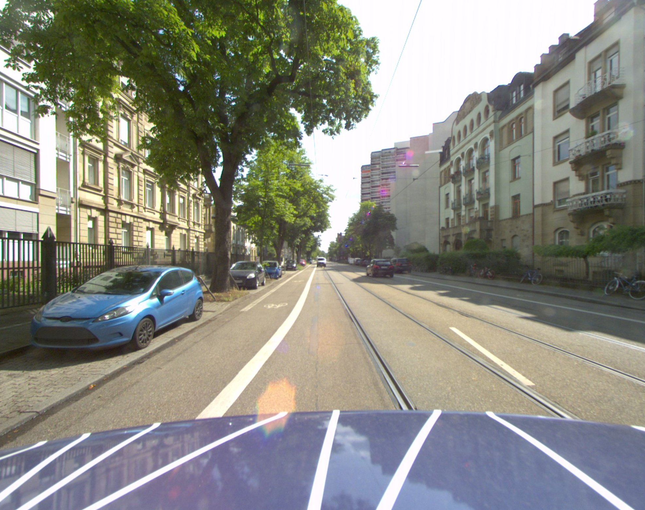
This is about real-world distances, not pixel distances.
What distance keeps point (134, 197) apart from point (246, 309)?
18109 millimetres

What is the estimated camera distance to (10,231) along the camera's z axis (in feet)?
47.2

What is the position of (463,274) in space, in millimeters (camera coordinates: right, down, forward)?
(11816, 1673, 24373)

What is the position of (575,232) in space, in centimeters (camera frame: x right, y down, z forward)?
(1769, -152, 1998)

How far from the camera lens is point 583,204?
18.1 meters

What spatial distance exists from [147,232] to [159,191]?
4046 millimetres

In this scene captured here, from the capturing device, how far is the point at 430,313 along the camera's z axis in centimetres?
868

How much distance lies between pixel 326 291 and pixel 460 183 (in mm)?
29856

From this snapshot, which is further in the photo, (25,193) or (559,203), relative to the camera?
(559,203)

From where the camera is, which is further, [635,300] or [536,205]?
[536,205]

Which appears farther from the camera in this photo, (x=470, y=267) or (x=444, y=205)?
(x=444, y=205)

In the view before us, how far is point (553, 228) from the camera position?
22.2 m

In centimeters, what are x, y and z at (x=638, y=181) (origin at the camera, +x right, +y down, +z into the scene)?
(1768, -408, 1589)

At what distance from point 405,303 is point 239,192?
14.0 metres

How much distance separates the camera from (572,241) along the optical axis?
20.5 metres

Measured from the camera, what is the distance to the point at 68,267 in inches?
402

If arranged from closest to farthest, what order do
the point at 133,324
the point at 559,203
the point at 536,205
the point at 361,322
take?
the point at 133,324 → the point at 361,322 → the point at 559,203 → the point at 536,205

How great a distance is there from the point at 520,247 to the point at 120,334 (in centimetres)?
3012

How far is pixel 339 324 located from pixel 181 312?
3764mm

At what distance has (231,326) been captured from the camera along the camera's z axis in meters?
7.94

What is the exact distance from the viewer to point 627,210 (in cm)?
1634

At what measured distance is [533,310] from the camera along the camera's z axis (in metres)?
9.25

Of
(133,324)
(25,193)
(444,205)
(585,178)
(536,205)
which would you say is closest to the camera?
(133,324)
